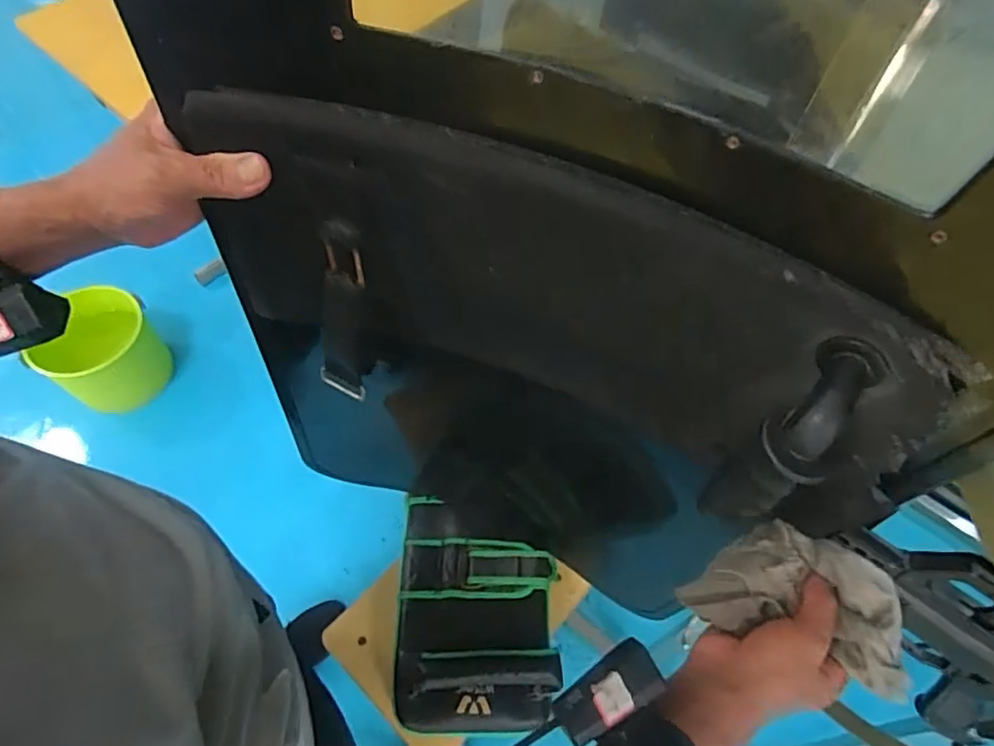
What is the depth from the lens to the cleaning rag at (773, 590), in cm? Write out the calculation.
Edge pixels: (677, 590), (908, 686)
Real size across the line of sight ≈ 17.5 cm
Size in pixels = √((908 - 677)² + (686 - 590)²) = 250 px
Focal length ≈ 590 px
Distance = focal length × real size / size in pixels = 590 × 17.5 / 250 = 41.3 cm
